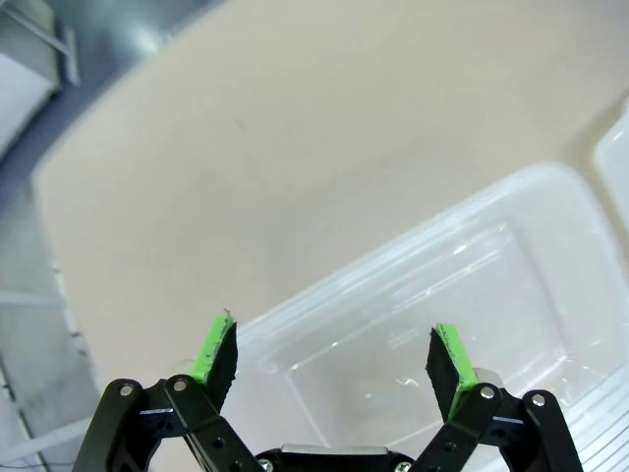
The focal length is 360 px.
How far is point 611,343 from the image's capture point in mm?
263

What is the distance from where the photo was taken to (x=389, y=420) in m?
0.30

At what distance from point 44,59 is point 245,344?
212.1cm

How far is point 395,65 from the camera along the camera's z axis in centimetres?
33.2

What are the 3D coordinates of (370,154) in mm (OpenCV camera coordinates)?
(53, -82, 330)

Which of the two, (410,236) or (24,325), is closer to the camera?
(410,236)

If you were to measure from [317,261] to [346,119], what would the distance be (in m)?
0.14

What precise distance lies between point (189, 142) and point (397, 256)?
0.26 metres

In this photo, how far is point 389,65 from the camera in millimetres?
333

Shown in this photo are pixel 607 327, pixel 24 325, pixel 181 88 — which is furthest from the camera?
pixel 24 325

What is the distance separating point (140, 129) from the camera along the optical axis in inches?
15.33

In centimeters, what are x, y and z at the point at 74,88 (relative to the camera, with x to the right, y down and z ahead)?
(-133.3, -85.0, 153.0)

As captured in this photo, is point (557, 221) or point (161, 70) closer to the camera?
point (557, 221)

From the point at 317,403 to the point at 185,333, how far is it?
0.16 m

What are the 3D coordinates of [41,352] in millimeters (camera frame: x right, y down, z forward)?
(-1420, 579, 1403)

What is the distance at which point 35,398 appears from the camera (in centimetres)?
139.7

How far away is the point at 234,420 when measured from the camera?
1.100 ft

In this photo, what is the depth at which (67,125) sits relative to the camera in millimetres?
1503

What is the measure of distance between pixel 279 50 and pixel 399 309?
30.2cm

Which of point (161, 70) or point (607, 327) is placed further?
point (161, 70)

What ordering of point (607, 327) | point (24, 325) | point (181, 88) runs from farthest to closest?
point (24, 325), point (181, 88), point (607, 327)

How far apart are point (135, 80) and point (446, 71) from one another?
0.39 metres

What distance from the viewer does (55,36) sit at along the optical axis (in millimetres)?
1533
